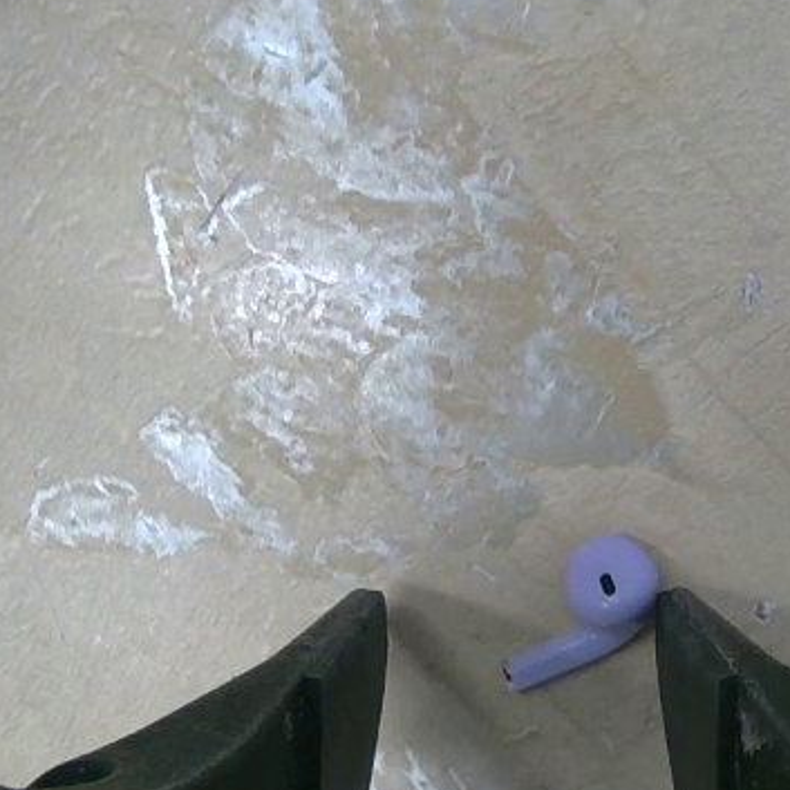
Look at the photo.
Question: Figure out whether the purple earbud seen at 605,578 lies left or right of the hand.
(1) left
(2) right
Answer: (2)

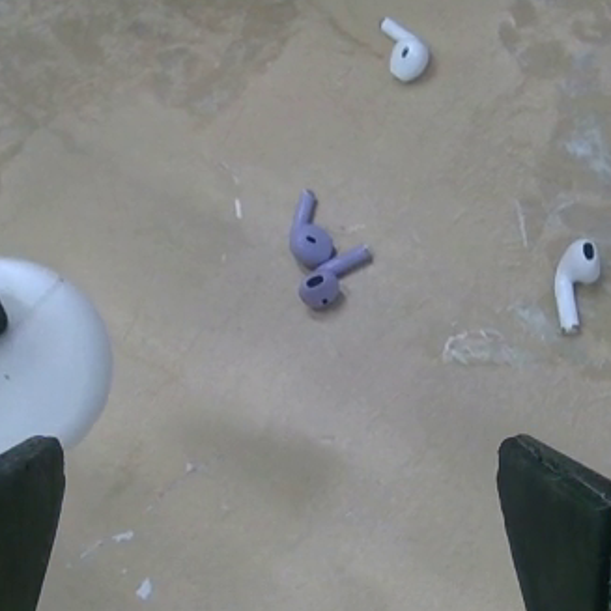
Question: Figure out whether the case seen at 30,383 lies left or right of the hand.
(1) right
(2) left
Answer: (2)

